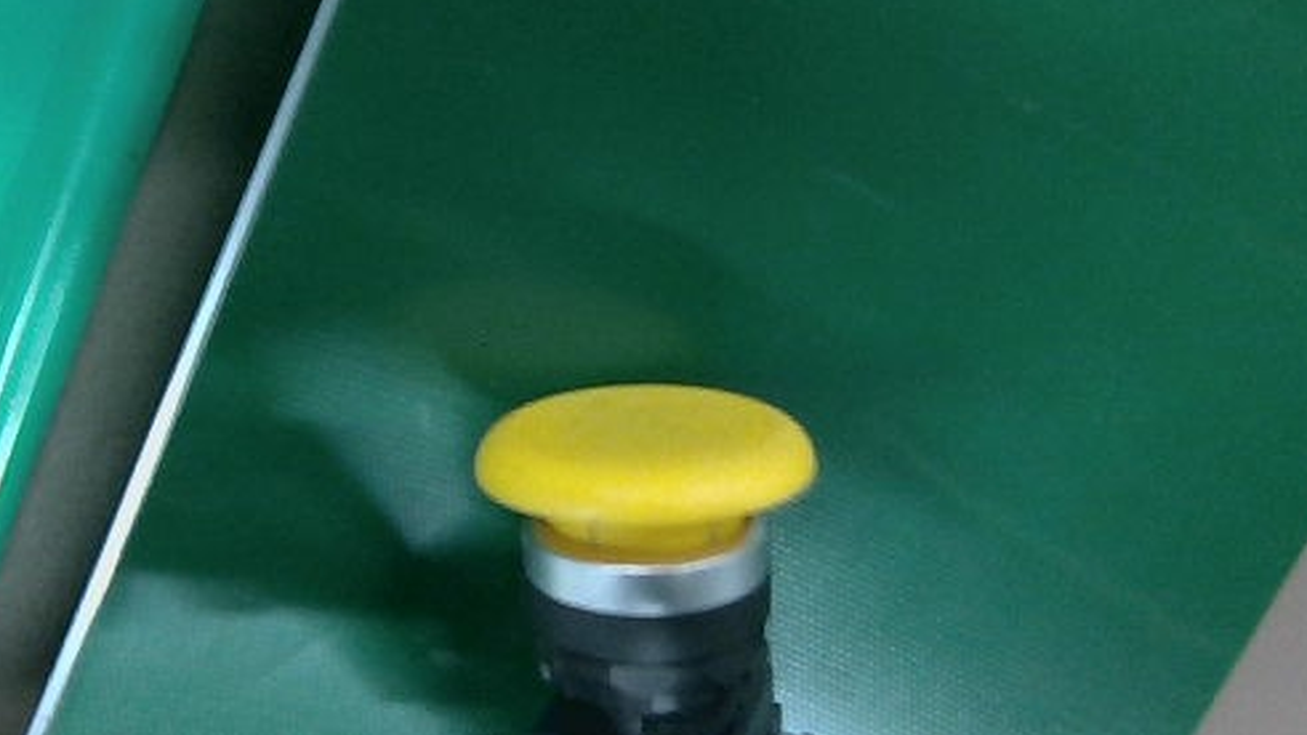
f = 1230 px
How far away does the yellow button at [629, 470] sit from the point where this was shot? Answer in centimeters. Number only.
13.3

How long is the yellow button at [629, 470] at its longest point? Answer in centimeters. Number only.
3.8

